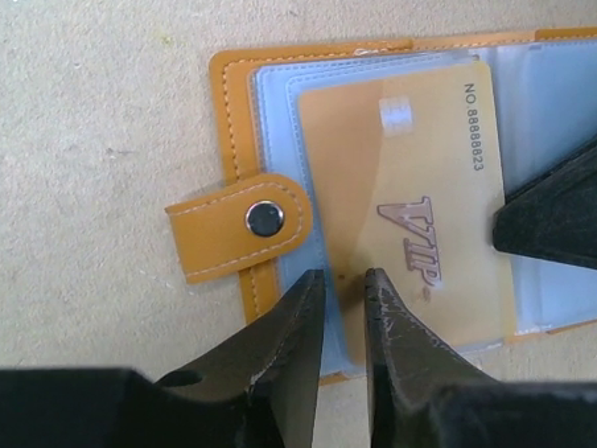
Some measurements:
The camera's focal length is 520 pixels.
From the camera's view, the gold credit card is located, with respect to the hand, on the right.
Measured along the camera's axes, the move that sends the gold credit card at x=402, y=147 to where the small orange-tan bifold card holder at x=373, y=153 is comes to 0.3 inches left, 0.1 inches down and 0.1 inches back.
